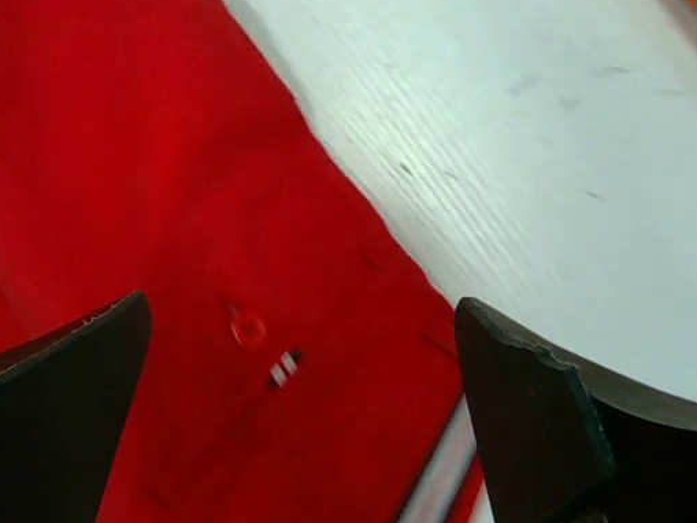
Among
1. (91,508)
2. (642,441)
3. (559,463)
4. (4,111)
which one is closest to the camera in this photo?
(642,441)

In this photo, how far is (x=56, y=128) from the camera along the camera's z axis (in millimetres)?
227

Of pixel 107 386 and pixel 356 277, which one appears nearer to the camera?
pixel 107 386

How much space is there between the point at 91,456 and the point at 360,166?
192 millimetres

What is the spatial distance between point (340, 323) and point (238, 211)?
0.07 meters

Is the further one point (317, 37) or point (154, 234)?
point (317, 37)

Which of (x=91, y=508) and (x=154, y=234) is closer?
(x=91, y=508)

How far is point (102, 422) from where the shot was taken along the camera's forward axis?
0.387 feet

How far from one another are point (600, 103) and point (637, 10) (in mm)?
45

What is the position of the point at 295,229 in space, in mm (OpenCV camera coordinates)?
(-25, -15, 246)

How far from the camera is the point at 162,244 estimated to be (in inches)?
8.93

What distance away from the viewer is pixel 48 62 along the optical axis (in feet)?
0.75

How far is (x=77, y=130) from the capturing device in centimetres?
22.8

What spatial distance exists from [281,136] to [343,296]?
0.08 meters

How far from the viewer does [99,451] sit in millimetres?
117

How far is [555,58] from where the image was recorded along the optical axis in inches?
10.11

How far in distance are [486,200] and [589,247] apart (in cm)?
5.4

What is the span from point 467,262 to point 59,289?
18.9cm

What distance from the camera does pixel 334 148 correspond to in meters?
0.27

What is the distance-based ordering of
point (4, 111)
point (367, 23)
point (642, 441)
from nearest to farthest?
point (642, 441) → point (4, 111) → point (367, 23)

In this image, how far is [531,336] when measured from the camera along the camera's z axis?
116mm

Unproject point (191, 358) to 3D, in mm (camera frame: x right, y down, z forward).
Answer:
(-66, 41, 224)

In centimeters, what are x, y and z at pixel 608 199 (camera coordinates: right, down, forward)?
(12.5, -3.0, 26.2)
